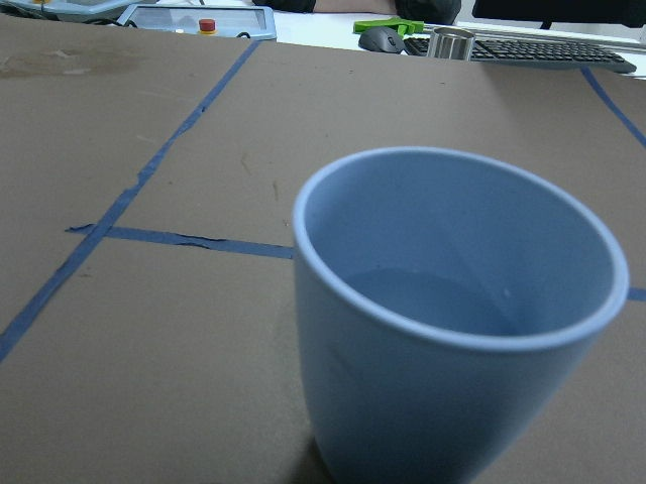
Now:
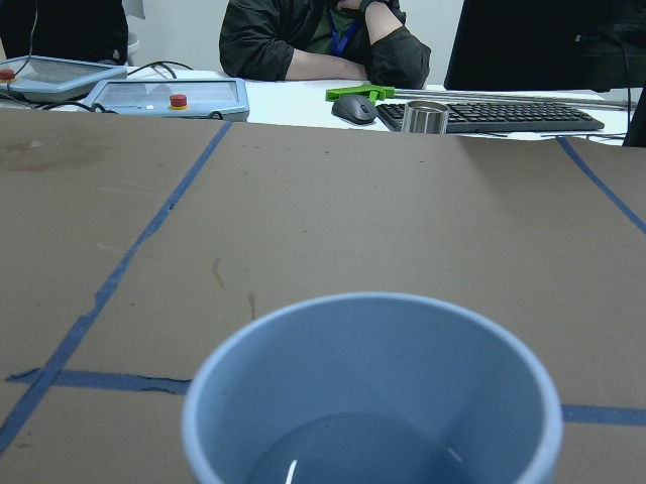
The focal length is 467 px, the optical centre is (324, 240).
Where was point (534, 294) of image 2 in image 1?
hidden
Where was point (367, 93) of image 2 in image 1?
[396, 27]
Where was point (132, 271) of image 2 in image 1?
[169, 158]
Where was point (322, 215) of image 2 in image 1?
[343, 123]
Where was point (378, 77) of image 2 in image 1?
[407, 11]
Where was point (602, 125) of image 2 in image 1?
[634, 68]
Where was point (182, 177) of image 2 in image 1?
[212, 86]
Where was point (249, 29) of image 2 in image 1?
out of view
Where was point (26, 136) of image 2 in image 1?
[66, 45]
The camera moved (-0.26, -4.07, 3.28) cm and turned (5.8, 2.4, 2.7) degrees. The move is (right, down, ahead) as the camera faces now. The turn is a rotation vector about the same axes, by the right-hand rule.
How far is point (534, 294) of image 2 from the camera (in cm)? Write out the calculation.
Match in image 1: hidden, so can't triangulate
Estimated depth: about 31.1 cm
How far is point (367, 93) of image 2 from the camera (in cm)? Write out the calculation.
Match in image 1: (396, 27)
Lens distortion: small
With the camera's turn undone = (396, 27) rotated by (-5.8, -2.4, -2.7) degrees = (365, 80)
Shift in y = 80 - 93 = -13 px
Pixels from centre = 80 - 240 = -160 px
Depth = (focal length * move down - pixels from centre * move ahead) / shift = (467 * (-4.07) - (-160) * 3.28) / (-13) = (-1900.69 - (-524.8)) / (-13) = -1375.89 / (-13) = 105.8 cm
